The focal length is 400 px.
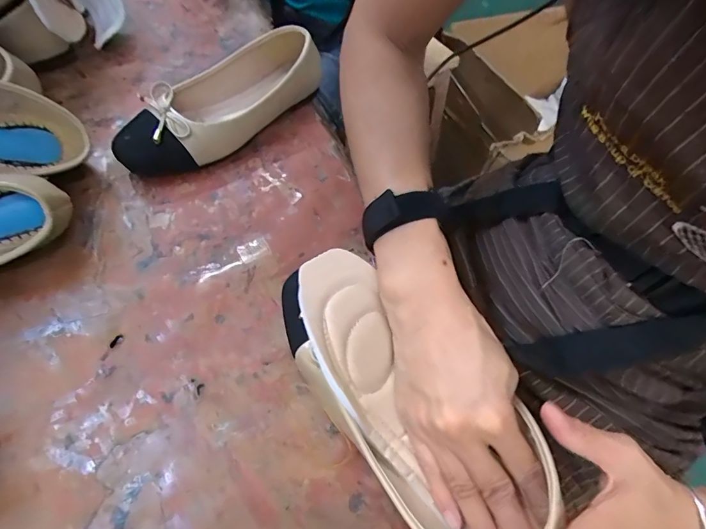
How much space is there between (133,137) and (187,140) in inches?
2.17

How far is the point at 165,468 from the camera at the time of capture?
0.262 m

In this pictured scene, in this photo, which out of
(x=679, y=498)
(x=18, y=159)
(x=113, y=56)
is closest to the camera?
(x=679, y=498)

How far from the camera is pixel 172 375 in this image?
295 mm

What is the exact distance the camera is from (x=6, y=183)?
0.959 ft

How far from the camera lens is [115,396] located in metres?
0.286

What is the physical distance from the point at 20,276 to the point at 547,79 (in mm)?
1329

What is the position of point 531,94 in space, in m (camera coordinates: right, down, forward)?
(0.543, -0.517, 1.207)

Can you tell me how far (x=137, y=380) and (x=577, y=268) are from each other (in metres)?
0.343

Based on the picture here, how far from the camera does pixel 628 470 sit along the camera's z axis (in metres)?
0.222

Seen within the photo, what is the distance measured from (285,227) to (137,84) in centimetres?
28.1

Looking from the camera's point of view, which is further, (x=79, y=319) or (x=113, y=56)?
(x=113, y=56)

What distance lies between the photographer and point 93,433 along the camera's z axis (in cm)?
27.2

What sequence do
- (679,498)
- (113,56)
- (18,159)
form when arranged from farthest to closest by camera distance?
(113,56) > (18,159) > (679,498)

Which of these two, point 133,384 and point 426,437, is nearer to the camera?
point 426,437

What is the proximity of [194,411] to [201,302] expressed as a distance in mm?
86

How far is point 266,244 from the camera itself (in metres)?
0.361

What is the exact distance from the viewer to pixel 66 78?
1.549ft

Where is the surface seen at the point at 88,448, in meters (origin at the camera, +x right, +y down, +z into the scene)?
(-0.178, 0.123, 0.267)

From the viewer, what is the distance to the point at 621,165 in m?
0.238

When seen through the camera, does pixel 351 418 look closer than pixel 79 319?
Yes

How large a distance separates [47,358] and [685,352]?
46.9cm

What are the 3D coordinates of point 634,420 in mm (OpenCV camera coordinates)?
(227, 126, 321)
